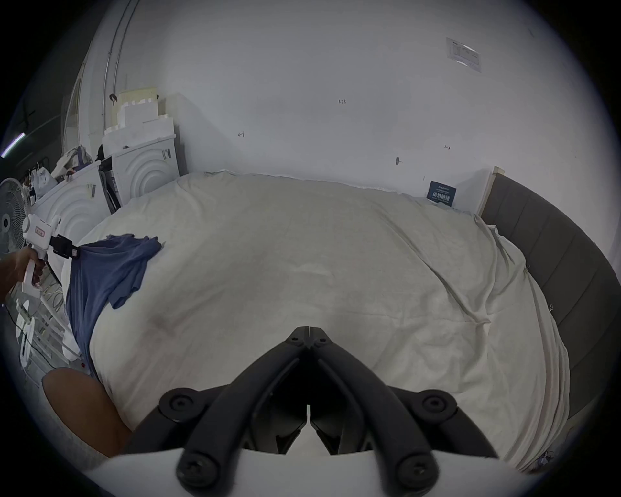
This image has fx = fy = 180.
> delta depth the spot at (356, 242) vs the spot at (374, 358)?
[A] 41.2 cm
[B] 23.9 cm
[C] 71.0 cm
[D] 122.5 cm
B
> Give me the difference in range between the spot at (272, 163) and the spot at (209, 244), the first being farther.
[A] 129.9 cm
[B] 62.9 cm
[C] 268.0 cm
B
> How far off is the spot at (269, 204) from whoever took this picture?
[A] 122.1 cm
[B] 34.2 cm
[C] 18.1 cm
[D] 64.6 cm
D
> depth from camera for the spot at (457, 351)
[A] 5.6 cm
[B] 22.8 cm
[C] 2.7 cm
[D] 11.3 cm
B
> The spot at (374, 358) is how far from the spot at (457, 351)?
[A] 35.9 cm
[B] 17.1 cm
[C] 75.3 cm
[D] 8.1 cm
B
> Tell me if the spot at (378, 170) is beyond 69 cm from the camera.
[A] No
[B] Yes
B
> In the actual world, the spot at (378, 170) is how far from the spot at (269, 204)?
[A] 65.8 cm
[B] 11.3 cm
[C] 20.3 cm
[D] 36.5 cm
A
